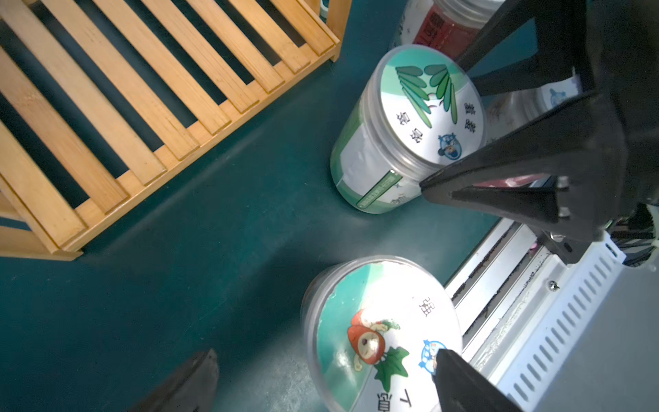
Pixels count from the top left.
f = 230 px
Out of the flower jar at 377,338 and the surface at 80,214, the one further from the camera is the surface at 80,214.
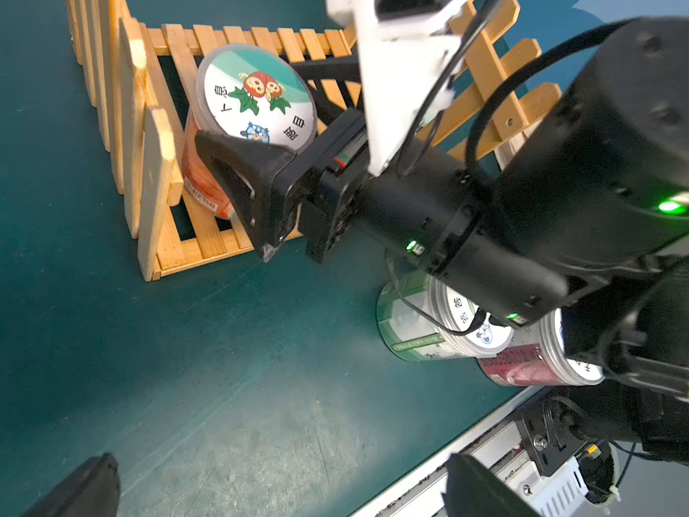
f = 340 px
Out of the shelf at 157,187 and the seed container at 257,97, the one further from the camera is the seed container.
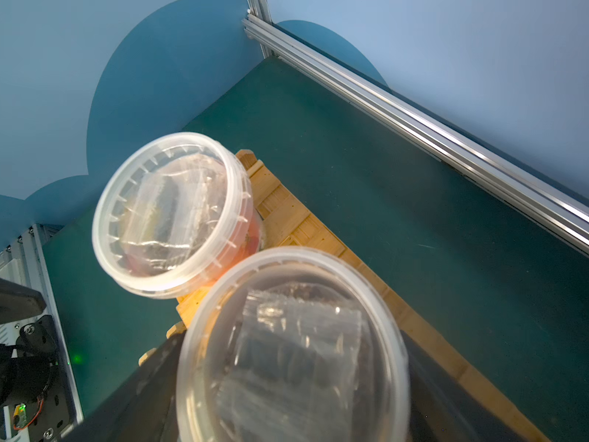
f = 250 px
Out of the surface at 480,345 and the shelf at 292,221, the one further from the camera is the surface at 480,345.
